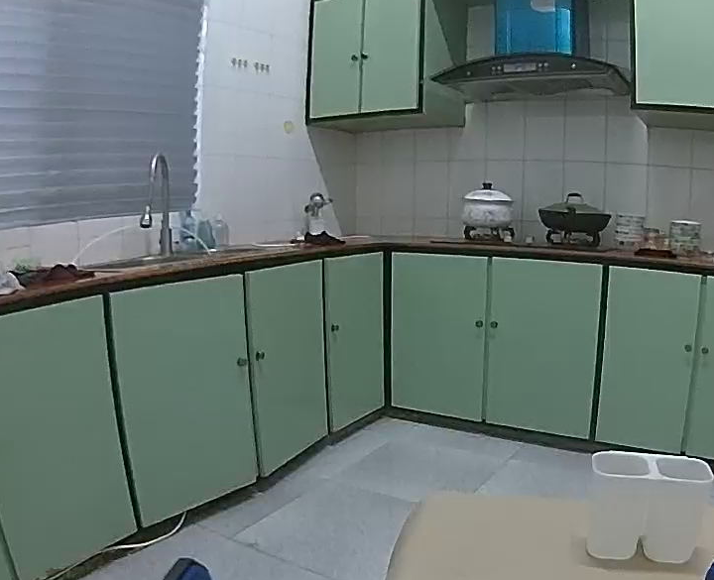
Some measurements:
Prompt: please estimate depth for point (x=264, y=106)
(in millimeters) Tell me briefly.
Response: In camera coordinates, point (x=264, y=106) has a depth of 2725 mm.

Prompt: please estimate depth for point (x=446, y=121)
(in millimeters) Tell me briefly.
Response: In camera coordinates, point (x=446, y=121) has a depth of 2899 mm.

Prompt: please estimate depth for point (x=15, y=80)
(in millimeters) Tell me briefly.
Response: In camera coordinates, point (x=15, y=80) has a depth of 1753 mm.

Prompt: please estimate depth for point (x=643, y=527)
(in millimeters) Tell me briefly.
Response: In camera coordinates, point (x=643, y=527) has a depth of 646 mm.

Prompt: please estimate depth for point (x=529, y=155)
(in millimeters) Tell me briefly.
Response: In camera coordinates, point (x=529, y=155) has a depth of 2764 mm.

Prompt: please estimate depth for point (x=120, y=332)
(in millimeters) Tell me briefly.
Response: In camera coordinates, point (x=120, y=332) has a depth of 1562 mm.

